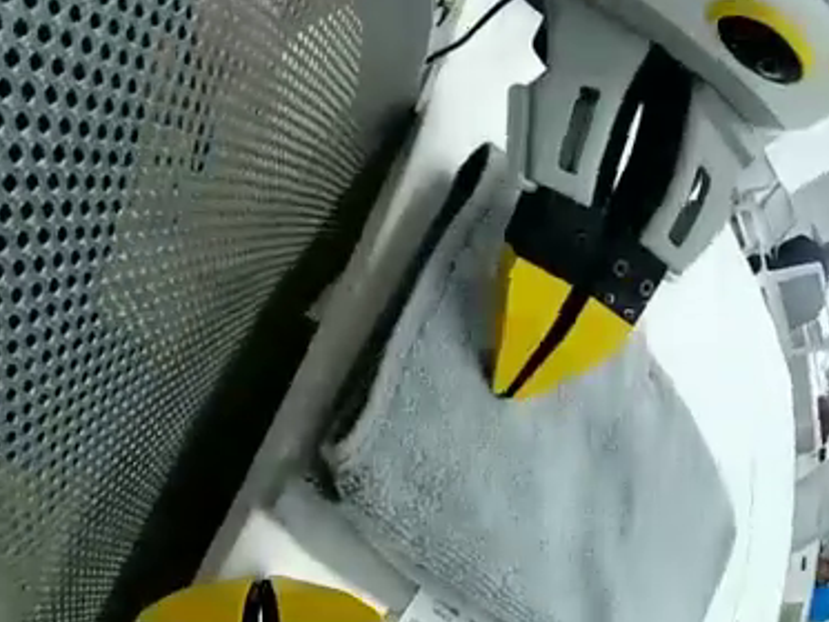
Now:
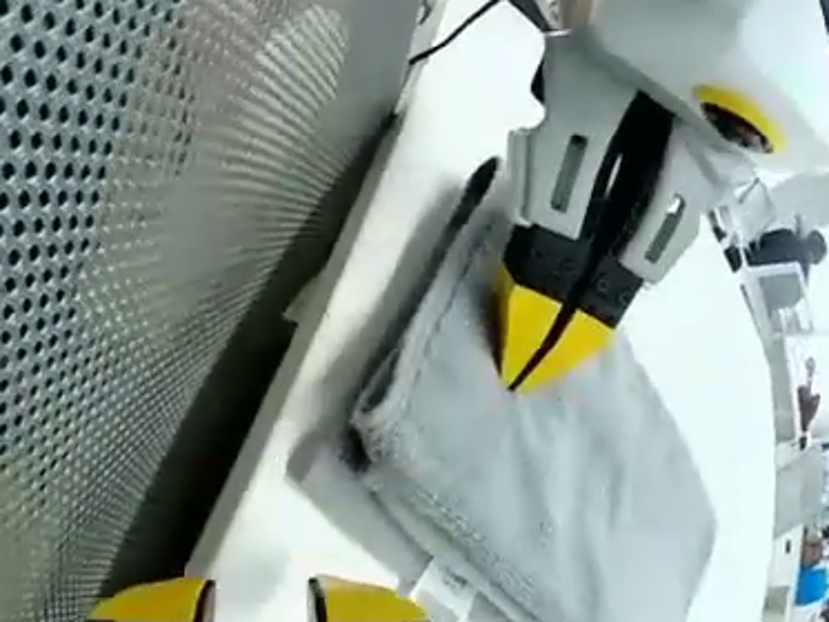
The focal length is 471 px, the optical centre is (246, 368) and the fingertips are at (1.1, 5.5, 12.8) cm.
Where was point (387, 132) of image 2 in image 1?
[408, 130]
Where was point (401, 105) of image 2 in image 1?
[421, 103]
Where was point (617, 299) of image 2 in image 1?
[636, 288]
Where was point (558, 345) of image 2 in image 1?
[566, 340]
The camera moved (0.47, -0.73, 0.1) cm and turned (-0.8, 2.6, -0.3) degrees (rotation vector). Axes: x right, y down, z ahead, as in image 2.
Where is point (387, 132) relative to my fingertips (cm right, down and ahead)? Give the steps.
In image 1: (408, 130)
Lens distortion: too large to triangulate
Estimated depth ≈ 20.0 cm
Right of the camera ≈ 6.8 cm
Down from the camera ≈ -11.4 cm
From the fingertips = (right, down, depth) − fingertips = (6.8, -11.4, 20.0) − (1.1, 5.5, 12.8) = (5.7, -16.9, 7.2) cm
Would the fingertips close on that exact spot? no
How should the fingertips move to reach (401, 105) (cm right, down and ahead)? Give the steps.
In image 1: (421, 103)
Lens distortion: too large to triangulate
Estimated depth ≈ 20.7 cm
Right of the camera ≈ 8.0 cm
Down from the camera ≈ -13.6 cm
From the fingertips = (right, down, depth) − fingertips = (8.0, -13.6, 20.7) − (1.1, 5.5, 12.8) = (6.9, -19.1, 7.9) cm
Would the fingertips close on that exact spot? no
